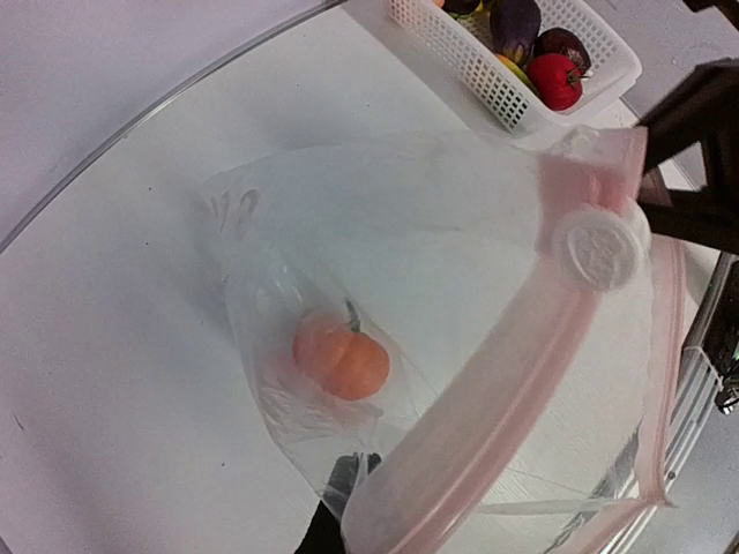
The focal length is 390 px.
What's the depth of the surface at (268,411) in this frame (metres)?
0.348 metres
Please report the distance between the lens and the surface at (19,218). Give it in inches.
14.6 inches
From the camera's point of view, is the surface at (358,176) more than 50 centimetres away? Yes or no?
no
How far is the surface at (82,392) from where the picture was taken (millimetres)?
334 millimetres
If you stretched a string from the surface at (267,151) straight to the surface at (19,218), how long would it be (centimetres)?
34.4 centimetres
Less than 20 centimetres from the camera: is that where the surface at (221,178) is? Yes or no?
no
